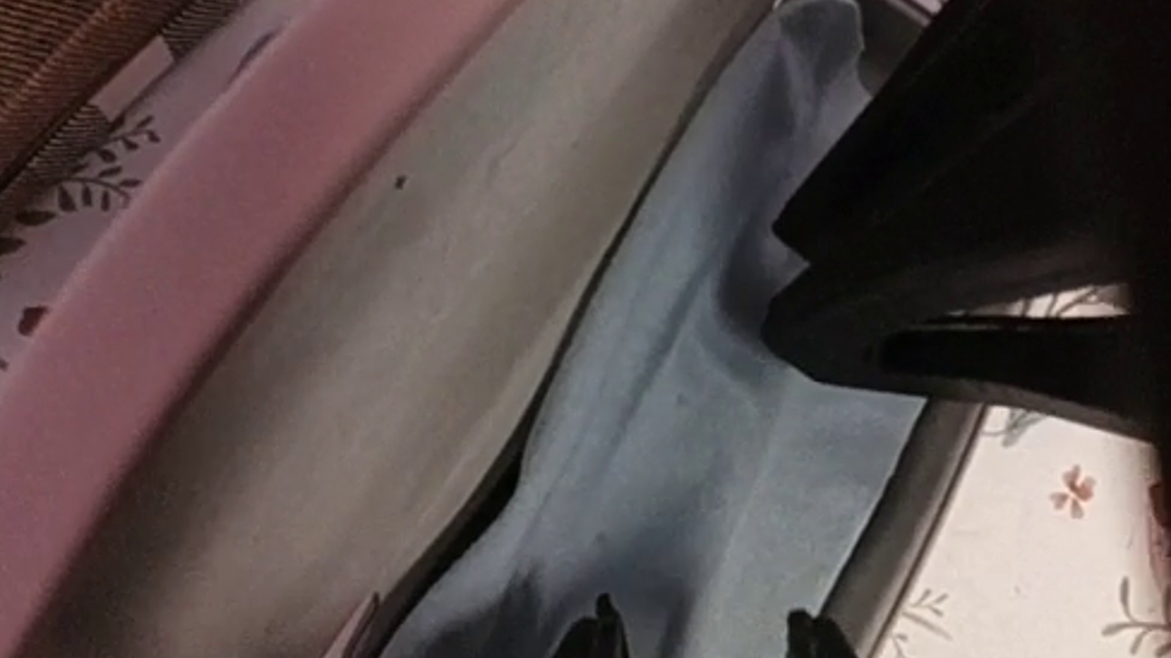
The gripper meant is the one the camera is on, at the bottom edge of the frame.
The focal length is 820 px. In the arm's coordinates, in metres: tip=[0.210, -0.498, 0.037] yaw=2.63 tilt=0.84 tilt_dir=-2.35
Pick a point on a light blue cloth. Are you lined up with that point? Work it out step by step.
Light blue cloth: pixel (701, 486)
Spot straight below the gripper: (663, 628)
Gap right in the picture ≈ 0.006 m
Gap up in the picture ≈ 0.023 m
Picture right, in the arm's axes = (cos(yaw), sin(yaw)) = (cos(2.63), sin(2.63)) = (-0.872, 0.490)
Picture up, in the arm's axes = (-sin(yaw), cos(yaw)) = (-0.490, -0.872)
Move = gap right × picture right + gap up × picture up = 0.006 × (-0.872, 0.490) + 0.023 × (-0.490, -0.872) = (-0.017, -0.017) m
New position = tip + move = (0.210, -0.498) + (-0.017, -0.017) = (0.193, -0.515) m
Distance to move = √((-0.017)² + (-0.017)²) = 0.024 m
Lined up (within 0.02 m)? 0.024 ≥ 0.02, so no
